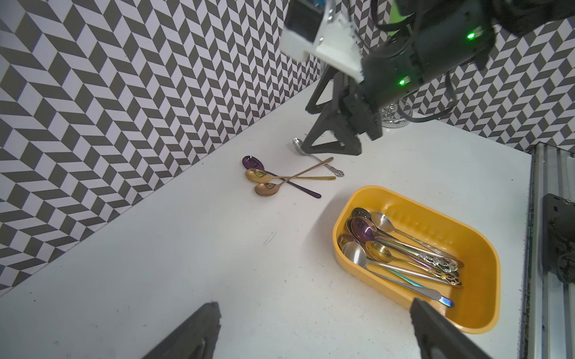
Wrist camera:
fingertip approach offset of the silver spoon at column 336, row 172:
39.5 centimetres
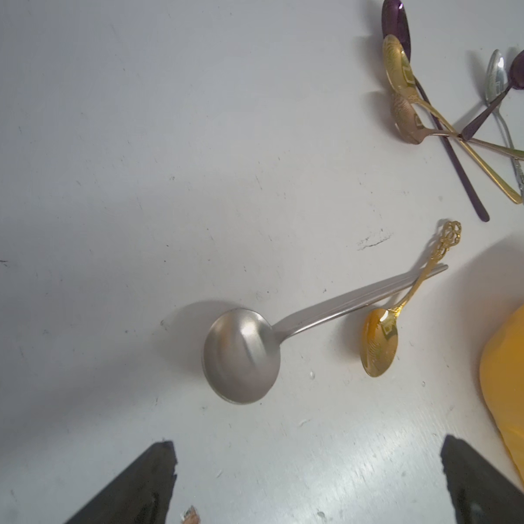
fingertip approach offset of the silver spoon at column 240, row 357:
7.5 centimetres
